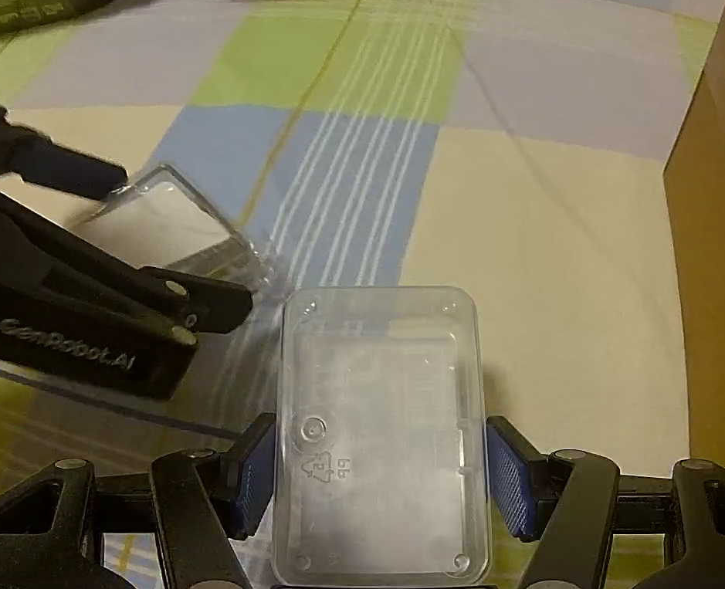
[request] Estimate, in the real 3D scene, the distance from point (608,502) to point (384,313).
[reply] Roughly 80 millimetres.
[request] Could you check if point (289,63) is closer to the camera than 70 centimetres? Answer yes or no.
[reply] yes
